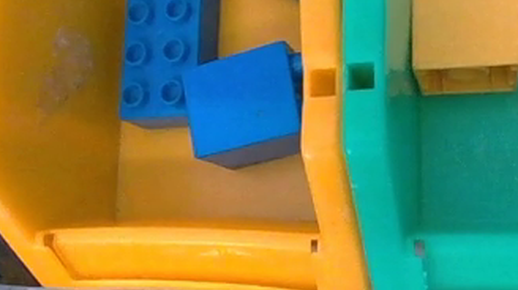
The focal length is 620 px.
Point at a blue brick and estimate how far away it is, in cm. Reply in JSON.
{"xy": [172, 5], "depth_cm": 23.1}
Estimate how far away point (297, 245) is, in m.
0.181
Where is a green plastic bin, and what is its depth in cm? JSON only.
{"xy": [517, 245], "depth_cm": 16.2}
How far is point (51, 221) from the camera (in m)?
0.213
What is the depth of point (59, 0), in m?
0.220
